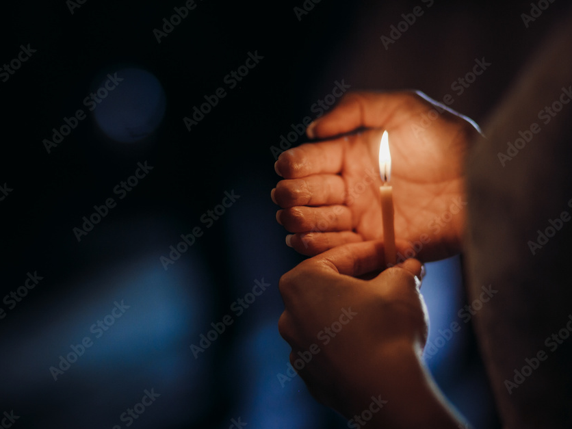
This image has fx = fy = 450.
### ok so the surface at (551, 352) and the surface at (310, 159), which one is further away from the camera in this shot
the surface at (310, 159)

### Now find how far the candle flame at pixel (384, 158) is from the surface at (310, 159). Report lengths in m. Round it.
about 0.08 metres

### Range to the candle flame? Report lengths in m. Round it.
about 0.30 metres

